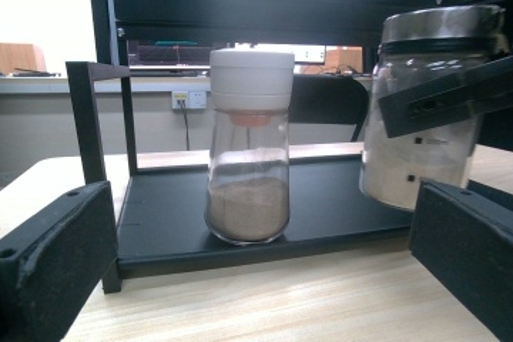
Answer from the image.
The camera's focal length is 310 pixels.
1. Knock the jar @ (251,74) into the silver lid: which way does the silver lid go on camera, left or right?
right
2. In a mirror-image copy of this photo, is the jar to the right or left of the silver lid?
right
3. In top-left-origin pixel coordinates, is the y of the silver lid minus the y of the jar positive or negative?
negative
